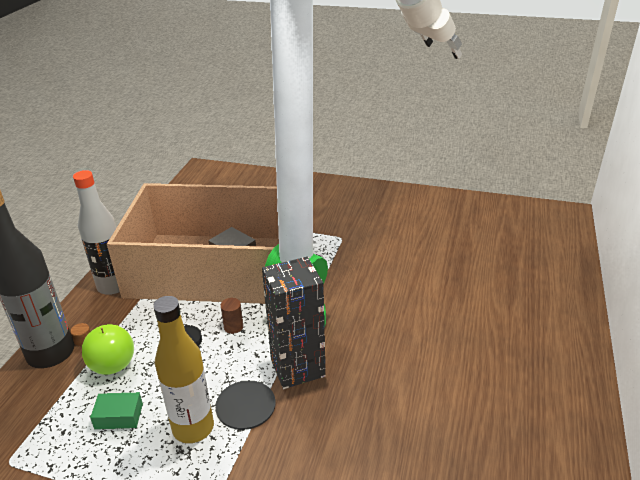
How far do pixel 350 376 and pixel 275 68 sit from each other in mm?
470

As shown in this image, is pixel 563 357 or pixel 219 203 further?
pixel 219 203

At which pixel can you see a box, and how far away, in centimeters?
(295, 321), 86.9 centimeters

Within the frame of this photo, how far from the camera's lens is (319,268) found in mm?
969

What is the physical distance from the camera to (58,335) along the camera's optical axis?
97.1cm

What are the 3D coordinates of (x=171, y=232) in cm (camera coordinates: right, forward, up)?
(-30.1, 126.4, 1.5)

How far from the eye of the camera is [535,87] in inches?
146.17

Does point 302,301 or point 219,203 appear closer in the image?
point 302,301

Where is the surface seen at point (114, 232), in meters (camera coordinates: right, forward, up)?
(-0.354, 1.074, 0.013)

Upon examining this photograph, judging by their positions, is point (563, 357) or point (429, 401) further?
point (563, 357)

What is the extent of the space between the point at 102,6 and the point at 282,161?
5207mm

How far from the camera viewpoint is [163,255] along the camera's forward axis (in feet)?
3.448

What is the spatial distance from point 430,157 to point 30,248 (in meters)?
2.383

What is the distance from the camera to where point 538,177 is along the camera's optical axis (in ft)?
9.388

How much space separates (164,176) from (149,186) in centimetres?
179.9

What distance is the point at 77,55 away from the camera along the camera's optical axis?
4.352m

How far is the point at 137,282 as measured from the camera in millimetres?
1092

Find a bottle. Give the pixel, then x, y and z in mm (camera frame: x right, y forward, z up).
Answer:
(181, 375), at (-175, 785, -171)

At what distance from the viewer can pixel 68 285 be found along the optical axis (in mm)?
2303
